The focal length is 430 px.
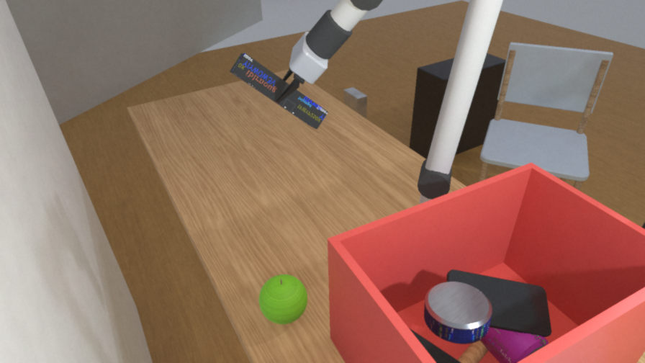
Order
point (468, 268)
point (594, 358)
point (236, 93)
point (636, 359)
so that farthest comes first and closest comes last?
1. point (236, 93)
2. point (468, 268)
3. point (636, 359)
4. point (594, 358)

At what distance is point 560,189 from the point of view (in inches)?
26.26

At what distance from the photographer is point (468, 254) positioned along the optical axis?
754 mm

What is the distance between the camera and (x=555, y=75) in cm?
200.5

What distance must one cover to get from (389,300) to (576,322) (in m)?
0.308

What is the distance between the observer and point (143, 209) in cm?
244.2

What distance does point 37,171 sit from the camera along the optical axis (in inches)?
29.11

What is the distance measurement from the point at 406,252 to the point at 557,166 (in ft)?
4.935

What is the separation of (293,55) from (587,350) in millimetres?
586

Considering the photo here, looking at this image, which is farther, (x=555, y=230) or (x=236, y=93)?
(x=236, y=93)

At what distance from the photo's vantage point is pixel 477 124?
276.9 centimetres

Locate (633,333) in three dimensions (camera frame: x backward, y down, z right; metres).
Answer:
(-0.543, 0.190, 0.389)

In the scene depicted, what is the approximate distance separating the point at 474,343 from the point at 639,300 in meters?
0.244

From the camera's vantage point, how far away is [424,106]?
103.51 inches

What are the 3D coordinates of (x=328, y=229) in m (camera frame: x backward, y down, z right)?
(-0.924, 0.102, 0.013)

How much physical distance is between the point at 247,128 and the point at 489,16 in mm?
836

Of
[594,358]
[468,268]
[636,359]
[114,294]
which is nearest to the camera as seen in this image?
[594,358]

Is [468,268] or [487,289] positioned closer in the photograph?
[487,289]

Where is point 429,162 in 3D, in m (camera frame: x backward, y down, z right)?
(-0.770, -0.034, 0.190)

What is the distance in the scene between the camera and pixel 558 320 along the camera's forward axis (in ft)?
2.363

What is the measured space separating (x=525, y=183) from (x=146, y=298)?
1725 mm

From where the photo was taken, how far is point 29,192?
2.032 feet
